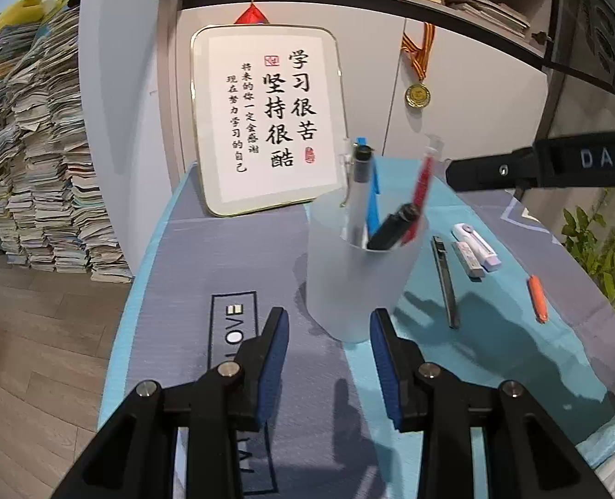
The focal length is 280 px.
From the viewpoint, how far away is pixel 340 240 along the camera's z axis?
5.88 inches

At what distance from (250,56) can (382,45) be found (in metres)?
0.400

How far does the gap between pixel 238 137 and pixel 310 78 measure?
4.73 inches

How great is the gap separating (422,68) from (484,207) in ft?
1.273

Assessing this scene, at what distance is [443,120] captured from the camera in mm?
624

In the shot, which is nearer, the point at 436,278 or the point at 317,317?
the point at 317,317

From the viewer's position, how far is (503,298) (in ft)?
0.781

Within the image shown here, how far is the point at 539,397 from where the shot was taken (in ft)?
0.488

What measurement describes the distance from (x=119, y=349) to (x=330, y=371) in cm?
16.6

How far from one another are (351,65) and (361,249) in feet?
1.875

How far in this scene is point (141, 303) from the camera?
0.215 m

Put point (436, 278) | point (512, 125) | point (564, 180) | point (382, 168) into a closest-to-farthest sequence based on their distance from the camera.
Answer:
point (564, 180) < point (436, 278) < point (382, 168) < point (512, 125)

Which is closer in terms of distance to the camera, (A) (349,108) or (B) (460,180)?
(B) (460,180)

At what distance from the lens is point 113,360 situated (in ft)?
0.557

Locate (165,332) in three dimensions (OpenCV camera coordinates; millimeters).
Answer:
(-113, 65, 197)

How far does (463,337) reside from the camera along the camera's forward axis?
0.205m

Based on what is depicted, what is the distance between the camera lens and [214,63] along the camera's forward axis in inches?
10.37

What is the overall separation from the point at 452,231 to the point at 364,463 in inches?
11.19

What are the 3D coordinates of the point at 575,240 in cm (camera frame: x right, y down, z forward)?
(63.2, -1.8, 44.4)

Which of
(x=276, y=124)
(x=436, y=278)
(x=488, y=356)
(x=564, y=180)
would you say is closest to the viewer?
(x=564, y=180)

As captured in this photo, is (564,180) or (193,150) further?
(193,150)

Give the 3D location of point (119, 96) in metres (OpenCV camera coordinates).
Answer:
(-0.433, -0.335, 0.461)

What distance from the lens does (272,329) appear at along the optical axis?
0.104m
